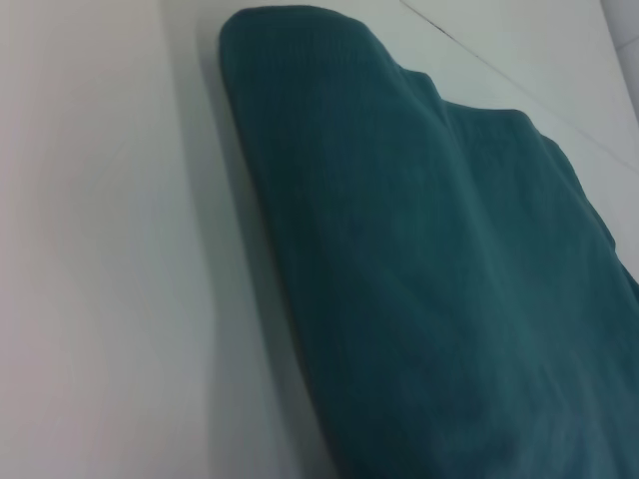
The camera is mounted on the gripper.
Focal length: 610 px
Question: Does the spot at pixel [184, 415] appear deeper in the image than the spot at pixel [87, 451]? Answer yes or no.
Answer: Yes.

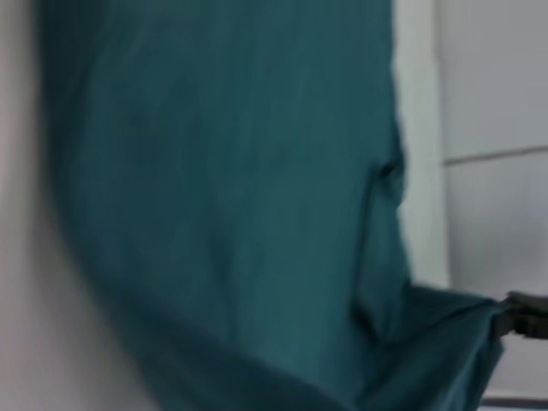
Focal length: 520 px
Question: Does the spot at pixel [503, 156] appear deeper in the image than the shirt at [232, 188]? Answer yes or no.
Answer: Yes.

